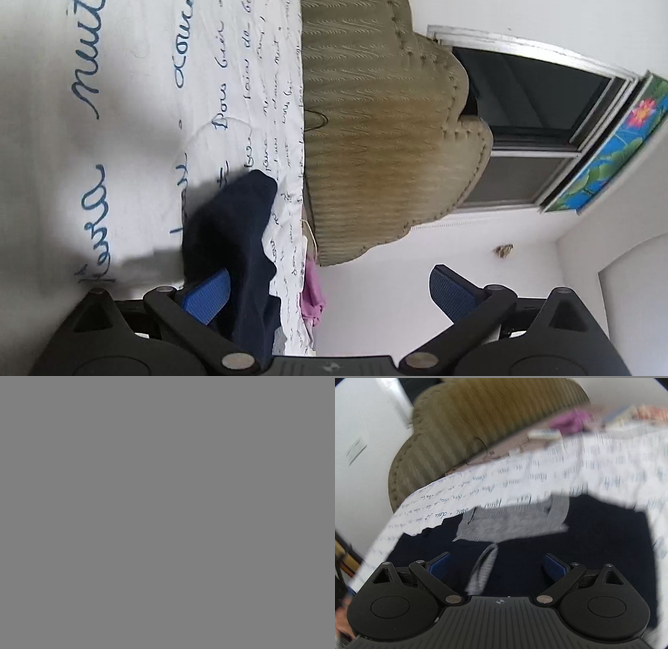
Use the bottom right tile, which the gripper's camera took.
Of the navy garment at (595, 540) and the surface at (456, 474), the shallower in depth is the navy garment at (595, 540).
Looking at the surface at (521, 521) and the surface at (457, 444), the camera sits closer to the surface at (521, 521).
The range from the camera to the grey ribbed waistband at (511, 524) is 243 millimeters.
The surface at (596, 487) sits 217 millimeters from the camera.
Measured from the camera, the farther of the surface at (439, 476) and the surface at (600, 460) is the surface at (439, 476).
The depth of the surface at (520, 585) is 144 millimeters.
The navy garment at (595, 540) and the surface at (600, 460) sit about 204 millimeters from each other.
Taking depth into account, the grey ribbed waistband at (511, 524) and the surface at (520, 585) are 115 millimeters apart.
